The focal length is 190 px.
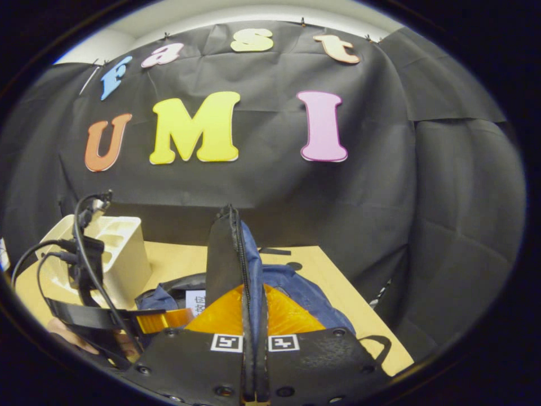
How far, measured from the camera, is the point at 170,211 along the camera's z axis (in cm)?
63.1

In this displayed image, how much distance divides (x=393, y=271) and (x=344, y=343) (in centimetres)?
88.4

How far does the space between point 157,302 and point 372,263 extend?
81.3 cm

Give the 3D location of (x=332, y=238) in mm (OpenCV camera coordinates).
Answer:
(251, 155, 697)

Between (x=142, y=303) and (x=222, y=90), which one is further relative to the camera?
(x=222, y=90)

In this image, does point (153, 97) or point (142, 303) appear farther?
point (153, 97)

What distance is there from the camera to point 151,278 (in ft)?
1.37

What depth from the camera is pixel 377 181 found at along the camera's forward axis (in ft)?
2.05

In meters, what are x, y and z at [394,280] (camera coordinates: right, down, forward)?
(0.600, 0.386, 0.654)

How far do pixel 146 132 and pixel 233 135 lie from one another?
0.38 m

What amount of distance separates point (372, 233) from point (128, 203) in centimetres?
102.7

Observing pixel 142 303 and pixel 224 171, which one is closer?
pixel 142 303

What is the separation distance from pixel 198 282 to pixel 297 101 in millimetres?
722

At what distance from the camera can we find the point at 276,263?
600 millimetres

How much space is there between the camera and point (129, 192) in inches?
24.23

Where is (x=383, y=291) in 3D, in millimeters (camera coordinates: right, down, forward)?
(598, 482, 713)

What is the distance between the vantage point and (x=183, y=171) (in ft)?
2.04

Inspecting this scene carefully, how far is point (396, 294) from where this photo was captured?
1.969 ft

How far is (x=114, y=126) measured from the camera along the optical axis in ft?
1.81

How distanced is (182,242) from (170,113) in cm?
60.5

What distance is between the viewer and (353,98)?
0.56m
